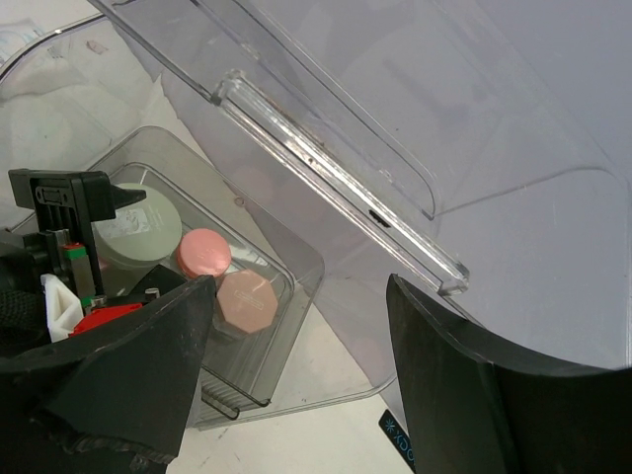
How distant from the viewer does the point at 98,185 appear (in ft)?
0.568

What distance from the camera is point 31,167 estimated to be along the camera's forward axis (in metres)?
0.451

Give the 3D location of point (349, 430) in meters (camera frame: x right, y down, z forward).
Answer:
(0.047, 0.269, 0.552)

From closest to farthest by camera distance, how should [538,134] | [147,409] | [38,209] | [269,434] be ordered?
[147,409]
[38,209]
[538,134]
[269,434]

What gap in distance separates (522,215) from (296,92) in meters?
0.260

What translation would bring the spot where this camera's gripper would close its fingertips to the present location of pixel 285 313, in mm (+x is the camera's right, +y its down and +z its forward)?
(-27, 61, 277)

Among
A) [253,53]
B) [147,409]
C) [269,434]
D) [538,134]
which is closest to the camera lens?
[147,409]

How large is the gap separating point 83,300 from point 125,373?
109mm

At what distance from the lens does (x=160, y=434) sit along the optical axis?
10.0cm

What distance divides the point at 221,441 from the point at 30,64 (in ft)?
1.659

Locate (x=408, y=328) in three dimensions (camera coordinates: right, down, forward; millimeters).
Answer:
(28, 26, 119)

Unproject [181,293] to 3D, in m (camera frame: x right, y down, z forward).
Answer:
(-0.042, 0.016, 0.120)

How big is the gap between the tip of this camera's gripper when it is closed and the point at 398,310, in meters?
0.039

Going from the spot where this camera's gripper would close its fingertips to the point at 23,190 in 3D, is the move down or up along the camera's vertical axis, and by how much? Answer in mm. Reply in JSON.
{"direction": "up", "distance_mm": 44}

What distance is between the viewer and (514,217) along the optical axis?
390mm

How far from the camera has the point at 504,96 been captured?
0.318m

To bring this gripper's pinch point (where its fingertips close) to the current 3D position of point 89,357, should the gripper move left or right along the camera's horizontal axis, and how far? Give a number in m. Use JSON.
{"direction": "left", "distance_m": 0.036}

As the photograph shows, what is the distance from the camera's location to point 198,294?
0.132 m

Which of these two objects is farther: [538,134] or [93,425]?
[538,134]

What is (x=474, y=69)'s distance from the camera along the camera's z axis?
1.024ft

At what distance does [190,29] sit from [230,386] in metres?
0.265

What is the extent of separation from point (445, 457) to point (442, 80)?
1.018ft

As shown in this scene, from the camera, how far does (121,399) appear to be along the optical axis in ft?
0.262

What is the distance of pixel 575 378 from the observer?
0.144 ft

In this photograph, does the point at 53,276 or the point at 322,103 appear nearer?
the point at 53,276

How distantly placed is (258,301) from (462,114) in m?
0.261

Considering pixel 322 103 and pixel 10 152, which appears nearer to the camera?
pixel 322 103
